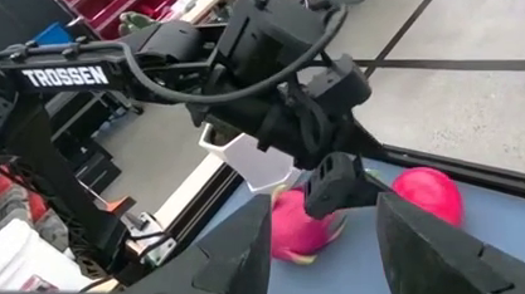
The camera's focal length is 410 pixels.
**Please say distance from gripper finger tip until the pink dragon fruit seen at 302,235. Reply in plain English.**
The distance from the fingertips to the pink dragon fruit seen at 302,235 is 414 millimeters.

